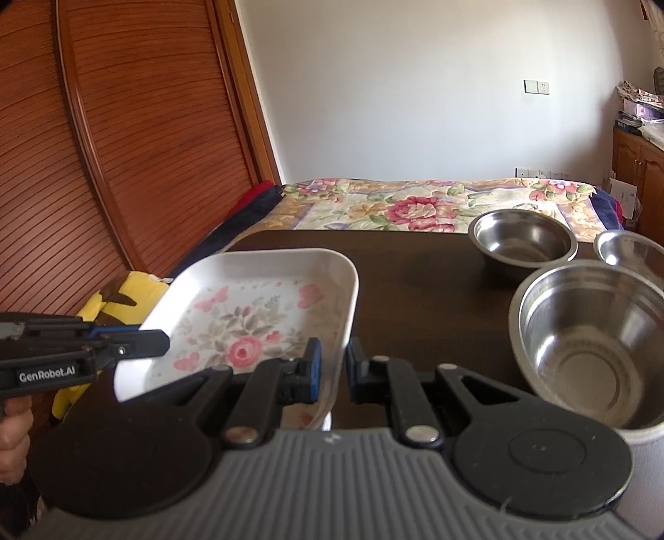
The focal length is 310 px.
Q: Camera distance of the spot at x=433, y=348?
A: 25.4 cm, roughly.
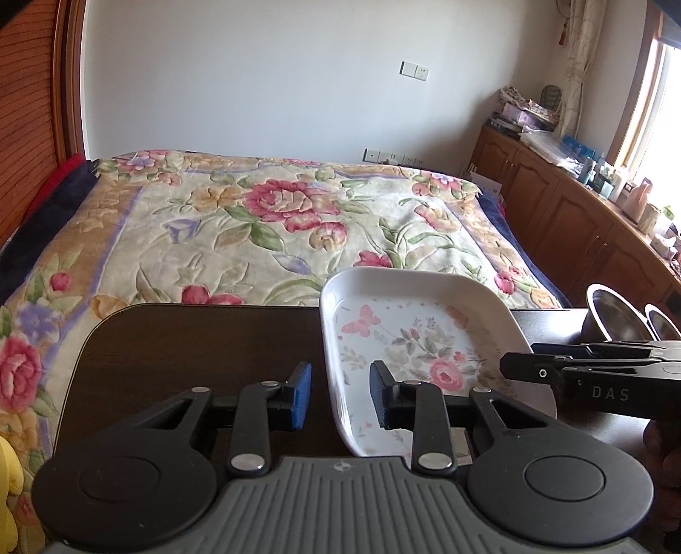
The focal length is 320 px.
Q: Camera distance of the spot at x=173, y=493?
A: 4.6 cm, roughly.
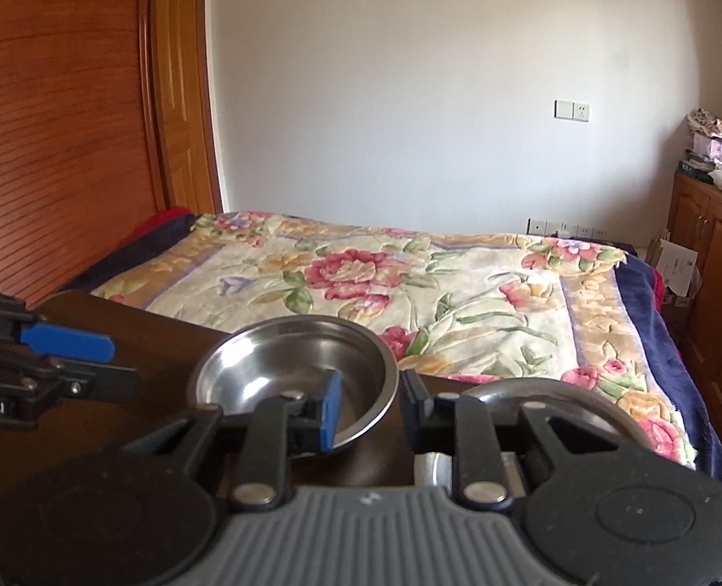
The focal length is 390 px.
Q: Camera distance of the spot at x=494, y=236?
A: 119.9 cm, roughly.
